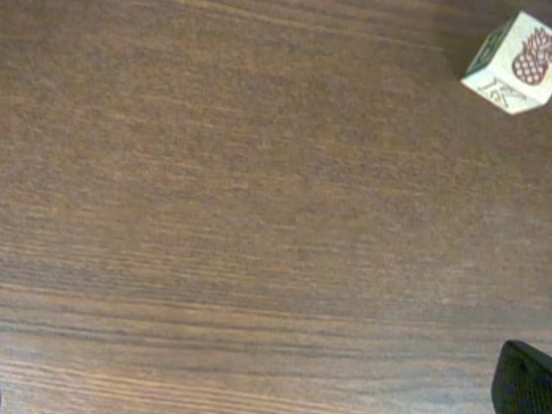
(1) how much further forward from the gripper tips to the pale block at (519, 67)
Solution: Around 15.4 centimetres forward.
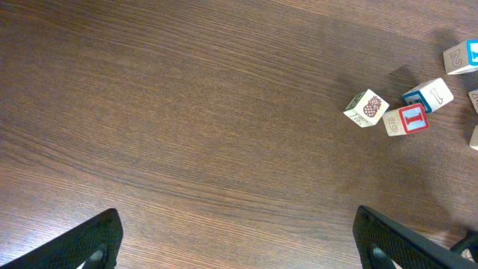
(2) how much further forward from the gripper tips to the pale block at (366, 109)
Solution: Around 18.7 centimetres forward.
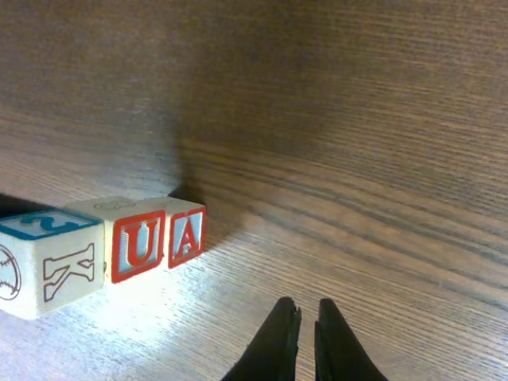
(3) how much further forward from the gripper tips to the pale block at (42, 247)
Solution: Around 2.7 centimetres forward.
